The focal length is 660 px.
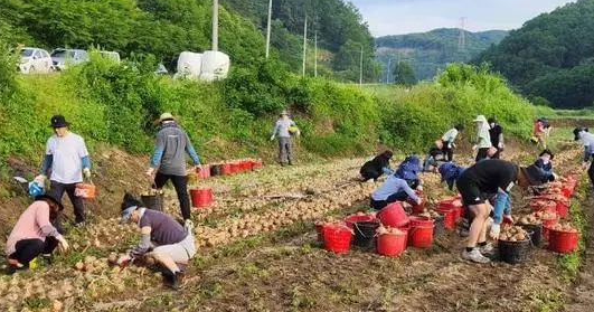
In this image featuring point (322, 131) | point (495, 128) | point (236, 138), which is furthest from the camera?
point (322, 131)

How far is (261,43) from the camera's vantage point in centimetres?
7248

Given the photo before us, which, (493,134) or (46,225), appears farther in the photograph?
(493,134)

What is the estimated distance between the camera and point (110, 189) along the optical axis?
12.8 metres

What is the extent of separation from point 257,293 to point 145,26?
4017cm

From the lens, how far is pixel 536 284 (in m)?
7.73

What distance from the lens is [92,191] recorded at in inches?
347

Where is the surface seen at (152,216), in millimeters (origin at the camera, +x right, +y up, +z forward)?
(-1534, -642, 6993)

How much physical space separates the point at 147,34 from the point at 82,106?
3089cm

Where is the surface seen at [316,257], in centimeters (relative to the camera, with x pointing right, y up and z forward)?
(24, -129, 836)

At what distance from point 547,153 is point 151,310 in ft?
33.4

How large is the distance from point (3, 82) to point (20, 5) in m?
18.9

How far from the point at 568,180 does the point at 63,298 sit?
11.7 m

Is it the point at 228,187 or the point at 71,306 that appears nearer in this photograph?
the point at 71,306

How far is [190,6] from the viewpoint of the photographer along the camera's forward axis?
2315 inches

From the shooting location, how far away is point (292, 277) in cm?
738

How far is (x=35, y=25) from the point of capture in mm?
32591

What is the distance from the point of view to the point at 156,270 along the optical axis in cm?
738

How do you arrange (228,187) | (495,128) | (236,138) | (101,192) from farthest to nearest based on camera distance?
(236,138)
(495,128)
(228,187)
(101,192)

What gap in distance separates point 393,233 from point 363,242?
50 cm

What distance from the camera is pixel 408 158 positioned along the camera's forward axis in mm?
10891

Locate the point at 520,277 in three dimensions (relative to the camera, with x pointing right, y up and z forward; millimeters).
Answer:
(2699, -1471, 8013)

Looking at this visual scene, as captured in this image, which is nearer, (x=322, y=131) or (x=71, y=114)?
(x=71, y=114)
